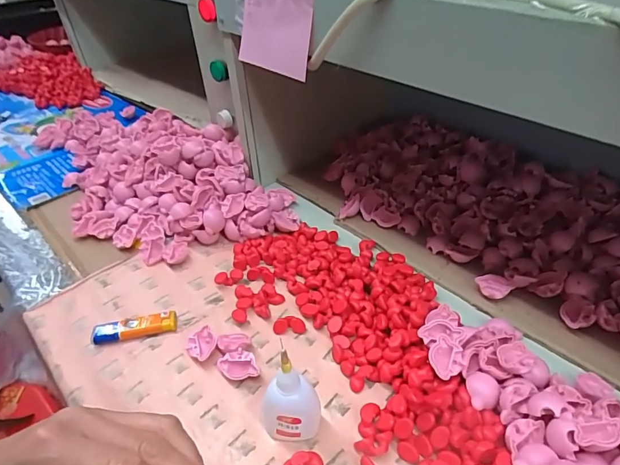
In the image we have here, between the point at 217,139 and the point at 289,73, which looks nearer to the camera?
the point at 289,73

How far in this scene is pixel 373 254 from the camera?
498mm

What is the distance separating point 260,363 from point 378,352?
11.0 cm

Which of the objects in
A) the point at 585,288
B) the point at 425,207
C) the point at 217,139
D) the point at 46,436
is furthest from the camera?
the point at 217,139

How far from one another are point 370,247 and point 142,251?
0.898ft

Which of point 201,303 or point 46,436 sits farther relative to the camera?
point 201,303

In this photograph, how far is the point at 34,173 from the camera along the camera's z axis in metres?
0.729

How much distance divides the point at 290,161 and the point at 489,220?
36.7 cm

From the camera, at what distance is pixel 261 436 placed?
33.8cm

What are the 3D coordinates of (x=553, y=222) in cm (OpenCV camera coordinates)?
(28.6, -1.1, 49.5)

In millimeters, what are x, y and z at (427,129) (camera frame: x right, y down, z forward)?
(189, -163, 691)

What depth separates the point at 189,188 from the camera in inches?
22.24

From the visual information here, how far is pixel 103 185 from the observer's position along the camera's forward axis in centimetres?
62.0

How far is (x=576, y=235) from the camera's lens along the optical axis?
18.43 inches

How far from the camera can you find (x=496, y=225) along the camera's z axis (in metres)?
0.499

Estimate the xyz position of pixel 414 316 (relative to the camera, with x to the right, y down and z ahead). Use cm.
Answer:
(9.7, 7.8, 39.1)

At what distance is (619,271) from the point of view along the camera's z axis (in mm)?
424

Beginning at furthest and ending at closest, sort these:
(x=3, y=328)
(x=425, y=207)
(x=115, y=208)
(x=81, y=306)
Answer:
(x=3, y=328)
(x=115, y=208)
(x=425, y=207)
(x=81, y=306)

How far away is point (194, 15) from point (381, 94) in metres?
0.310

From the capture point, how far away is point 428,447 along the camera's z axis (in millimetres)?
314

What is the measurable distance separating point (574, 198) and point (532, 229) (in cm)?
8.0

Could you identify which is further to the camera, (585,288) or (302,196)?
(302,196)

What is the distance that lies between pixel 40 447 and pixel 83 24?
3.728 feet
